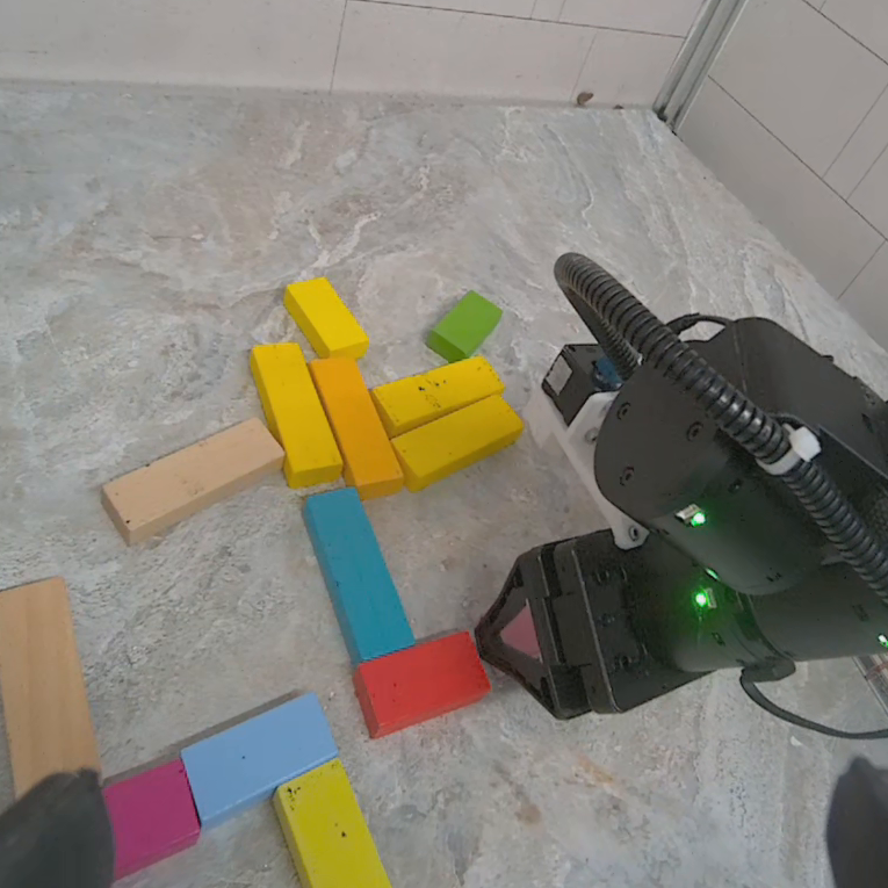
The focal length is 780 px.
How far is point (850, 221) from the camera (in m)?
0.830
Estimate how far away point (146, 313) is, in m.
0.463
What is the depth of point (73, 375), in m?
0.417
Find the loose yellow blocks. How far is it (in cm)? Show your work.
Position in the image: (294, 416)
Edges: (271, 344), (319, 485)
Span in the image = √((319 - 271)² + (485 - 344)²) = 149 px
Real span ≈ 9.1 cm
Depth = focal length · real span / span in the image = 780 · 9.1 / 149 = 47.6 cm
